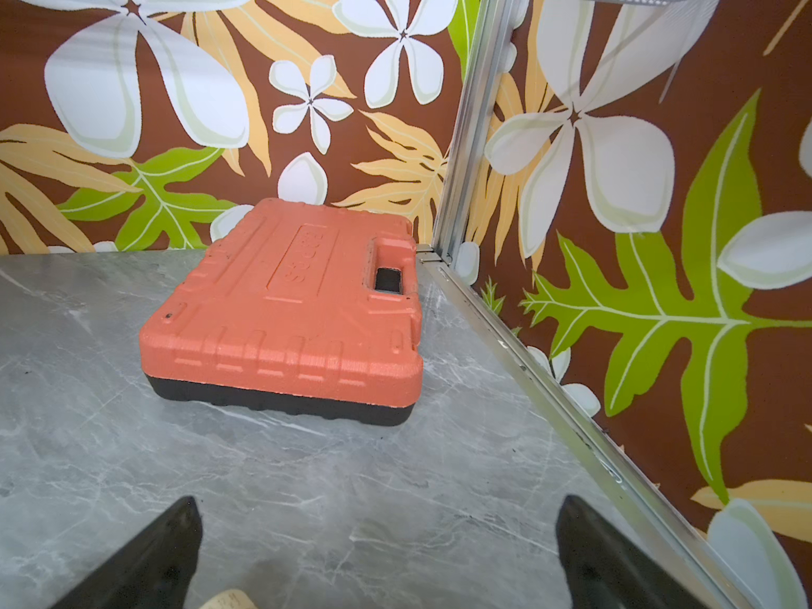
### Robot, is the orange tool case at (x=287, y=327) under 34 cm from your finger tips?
yep

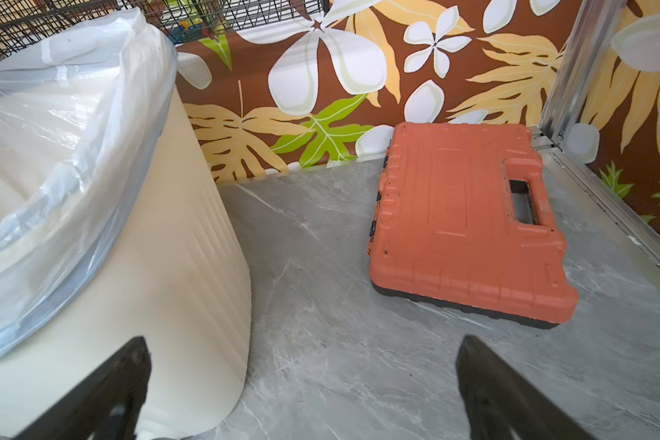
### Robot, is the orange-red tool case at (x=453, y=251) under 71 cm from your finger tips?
yep

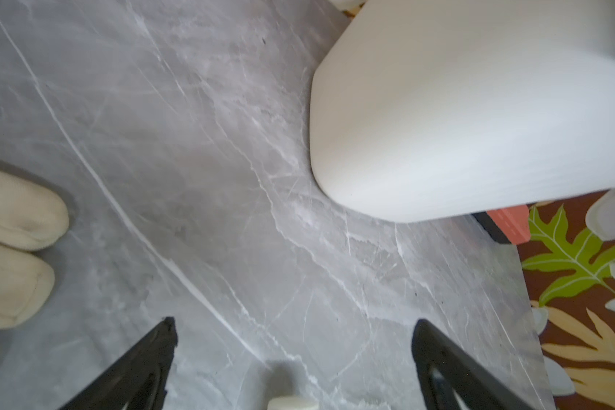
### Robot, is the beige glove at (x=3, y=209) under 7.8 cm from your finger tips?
nope

